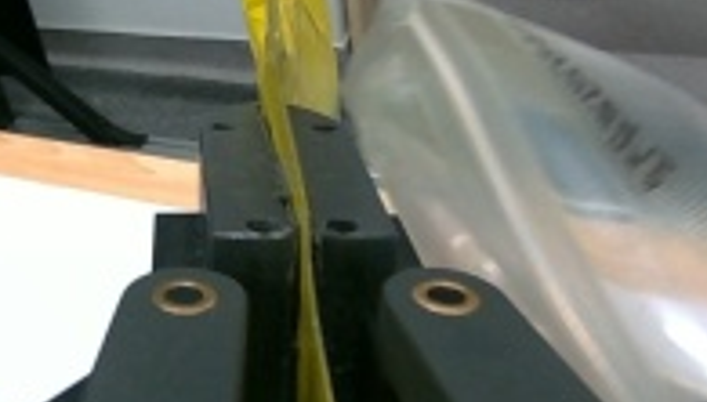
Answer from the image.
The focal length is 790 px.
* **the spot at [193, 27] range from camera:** 162 cm.
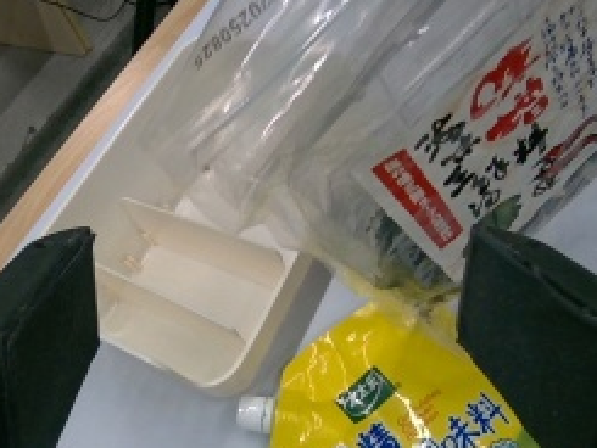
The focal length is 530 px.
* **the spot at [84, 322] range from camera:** 9 cm.
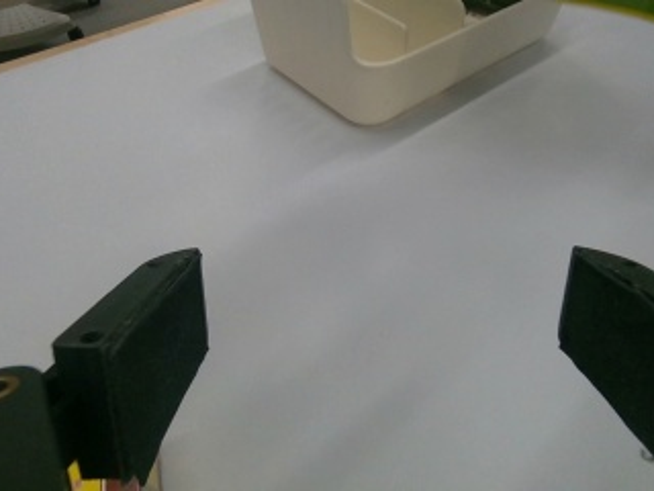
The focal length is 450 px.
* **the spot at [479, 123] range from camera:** 30 cm.
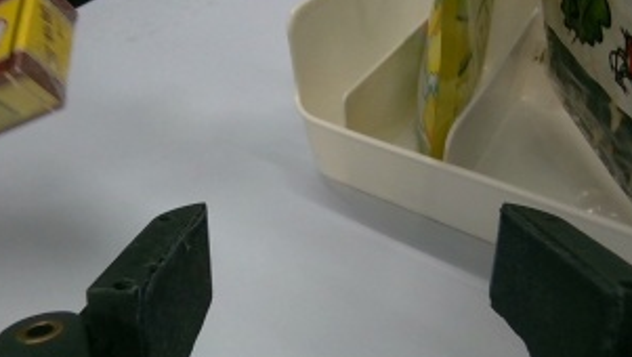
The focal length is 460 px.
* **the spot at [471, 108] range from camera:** 20 cm.
